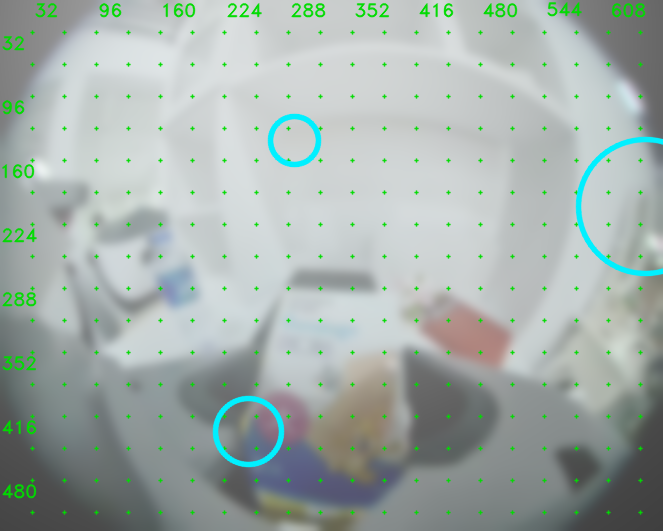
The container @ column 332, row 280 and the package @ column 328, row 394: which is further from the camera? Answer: Of the container @ column 332, row 280 and the package @ column 328, row 394, the one sitting further away is the container.
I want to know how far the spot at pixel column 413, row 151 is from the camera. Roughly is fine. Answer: The spot at pixel column 413, row 151 has a depth from the camera of 37 cm.
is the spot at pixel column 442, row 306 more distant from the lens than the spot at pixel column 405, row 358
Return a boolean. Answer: True
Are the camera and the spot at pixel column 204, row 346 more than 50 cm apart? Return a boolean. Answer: False
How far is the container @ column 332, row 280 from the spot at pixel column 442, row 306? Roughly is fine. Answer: Taking depth into account, the container @ column 332, row 280 and the spot at pixel column 442, row 306 are 28 cm apart.
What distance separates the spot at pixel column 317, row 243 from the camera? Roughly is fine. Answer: From the lens, the spot at pixel column 317, row 243 is about 58 cm away.
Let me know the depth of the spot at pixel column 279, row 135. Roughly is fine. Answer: Looking through the camera, the spot at pixel column 279, row 135 is about 37 cm away.
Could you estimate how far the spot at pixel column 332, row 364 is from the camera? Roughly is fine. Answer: Along the camera's viewing axis, the spot at pixel column 332, row 364 is 9 cm out.
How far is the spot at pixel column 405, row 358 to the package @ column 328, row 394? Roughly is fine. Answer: From the spot at pixel column 405, row 358 to the package @ column 328, row 394 it is 6 cm.
